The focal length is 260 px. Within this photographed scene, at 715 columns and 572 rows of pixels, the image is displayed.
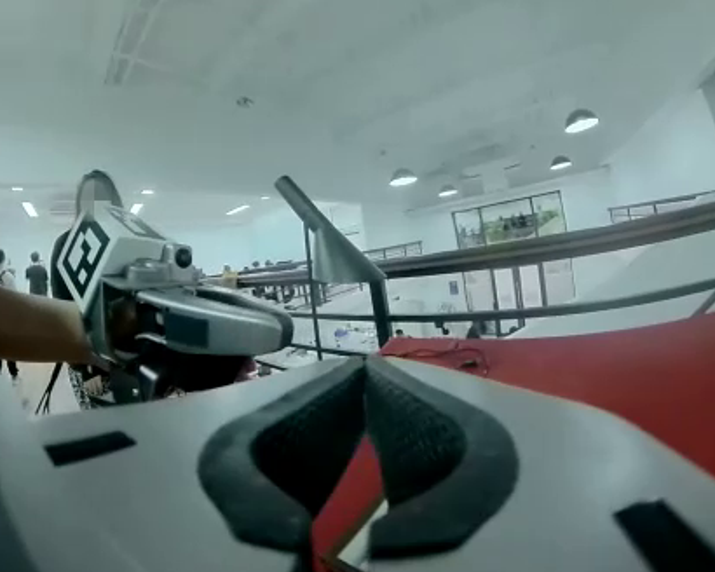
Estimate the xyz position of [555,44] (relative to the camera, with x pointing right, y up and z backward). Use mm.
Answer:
(2721, 3071, -2049)

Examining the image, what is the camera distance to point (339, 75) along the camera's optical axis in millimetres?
2900

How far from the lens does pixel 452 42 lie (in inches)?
91.81

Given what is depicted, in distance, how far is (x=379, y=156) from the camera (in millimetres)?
5000

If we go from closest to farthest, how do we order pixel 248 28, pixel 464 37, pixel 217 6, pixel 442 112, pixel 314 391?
1. pixel 314 391
2. pixel 217 6
3. pixel 248 28
4. pixel 464 37
5. pixel 442 112

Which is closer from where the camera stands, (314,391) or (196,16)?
(314,391)

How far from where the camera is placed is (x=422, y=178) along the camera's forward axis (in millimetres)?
5619

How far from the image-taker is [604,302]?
641 millimetres

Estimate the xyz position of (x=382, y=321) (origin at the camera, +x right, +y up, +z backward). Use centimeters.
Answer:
(10.2, -14.7, -108.9)

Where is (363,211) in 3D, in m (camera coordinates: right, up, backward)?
(0.136, 1.649, -5.717)

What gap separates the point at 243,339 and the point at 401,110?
4770mm

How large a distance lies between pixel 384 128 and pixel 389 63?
1513 millimetres

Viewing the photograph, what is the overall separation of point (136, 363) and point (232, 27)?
342.3 centimetres

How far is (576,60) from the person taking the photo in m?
2.22

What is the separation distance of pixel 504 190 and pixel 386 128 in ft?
10.25

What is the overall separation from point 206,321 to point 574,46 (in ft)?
15.62

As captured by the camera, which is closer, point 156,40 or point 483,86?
point 156,40

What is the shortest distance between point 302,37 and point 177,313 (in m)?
3.52

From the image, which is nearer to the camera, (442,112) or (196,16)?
(196,16)

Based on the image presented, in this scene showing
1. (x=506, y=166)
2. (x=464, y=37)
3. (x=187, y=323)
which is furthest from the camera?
(x=506, y=166)

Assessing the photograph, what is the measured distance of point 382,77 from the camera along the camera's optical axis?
9.850 ft

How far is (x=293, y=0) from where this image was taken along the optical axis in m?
1.64

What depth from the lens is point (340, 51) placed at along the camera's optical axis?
8.055 feet
